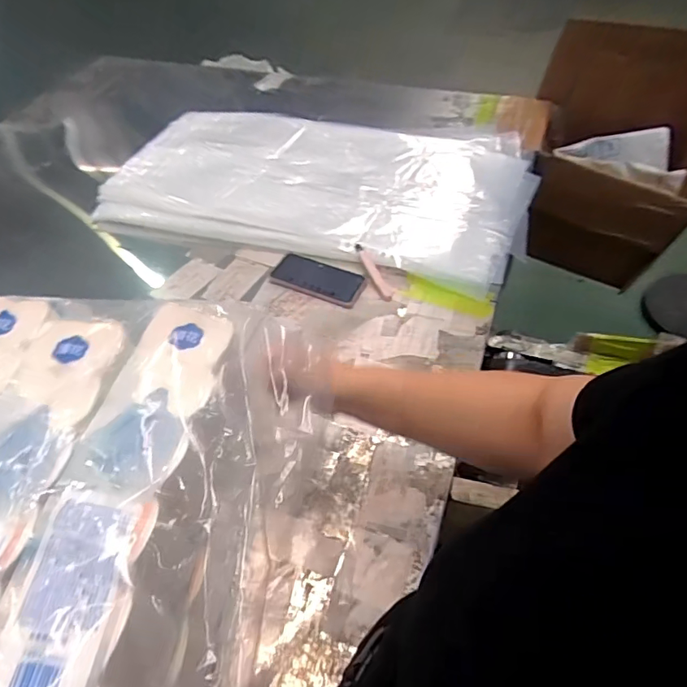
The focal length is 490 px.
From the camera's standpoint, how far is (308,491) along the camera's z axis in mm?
625

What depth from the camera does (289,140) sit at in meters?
1.155

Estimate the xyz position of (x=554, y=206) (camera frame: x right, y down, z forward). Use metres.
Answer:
(0.458, -0.300, 1.181)

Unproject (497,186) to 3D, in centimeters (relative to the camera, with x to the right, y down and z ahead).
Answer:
(30.4, -31.4, 106.8)

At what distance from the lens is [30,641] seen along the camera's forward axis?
0.281 meters

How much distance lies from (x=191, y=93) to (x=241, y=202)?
2.192ft

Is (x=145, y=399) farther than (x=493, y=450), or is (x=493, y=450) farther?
(x=493, y=450)

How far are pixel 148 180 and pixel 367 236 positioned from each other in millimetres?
506

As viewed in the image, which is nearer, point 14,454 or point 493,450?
point 14,454

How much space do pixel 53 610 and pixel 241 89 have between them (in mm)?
1443

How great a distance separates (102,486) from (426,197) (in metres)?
0.860

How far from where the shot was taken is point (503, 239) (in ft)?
3.162

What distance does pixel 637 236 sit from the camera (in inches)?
47.32

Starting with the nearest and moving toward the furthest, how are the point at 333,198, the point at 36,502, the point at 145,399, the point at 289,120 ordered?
the point at 36,502 < the point at 145,399 < the point at 333,198 < the point at 289,120

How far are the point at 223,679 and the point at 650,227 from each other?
1264 millimetres

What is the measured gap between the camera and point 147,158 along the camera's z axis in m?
1.089

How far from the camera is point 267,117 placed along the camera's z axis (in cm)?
116.5

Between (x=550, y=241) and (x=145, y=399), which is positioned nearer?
(x=145, y=399)

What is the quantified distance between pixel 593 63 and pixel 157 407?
1.272 m

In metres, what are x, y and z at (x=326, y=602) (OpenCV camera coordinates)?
(-0.020, 0.294, 0.539)

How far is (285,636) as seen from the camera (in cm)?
51.3

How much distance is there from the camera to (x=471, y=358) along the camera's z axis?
0.787 metres

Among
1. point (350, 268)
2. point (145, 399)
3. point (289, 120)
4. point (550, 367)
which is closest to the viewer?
point (145, 399)
